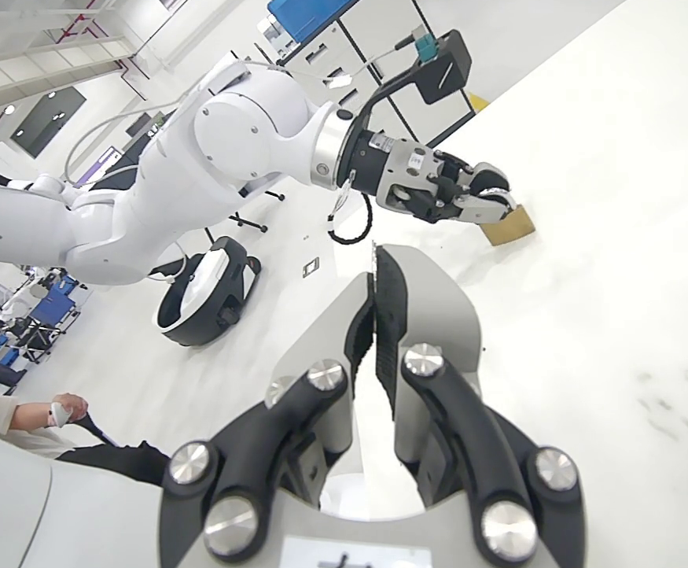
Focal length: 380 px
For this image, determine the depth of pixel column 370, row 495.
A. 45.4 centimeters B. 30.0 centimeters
B

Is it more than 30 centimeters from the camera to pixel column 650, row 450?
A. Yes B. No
B

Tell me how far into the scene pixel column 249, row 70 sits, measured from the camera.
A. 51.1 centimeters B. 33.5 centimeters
B

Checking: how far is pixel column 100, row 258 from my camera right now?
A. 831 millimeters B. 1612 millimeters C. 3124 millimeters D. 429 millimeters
D

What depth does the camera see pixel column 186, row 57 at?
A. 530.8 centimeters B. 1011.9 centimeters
A

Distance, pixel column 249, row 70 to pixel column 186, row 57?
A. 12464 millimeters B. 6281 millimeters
B

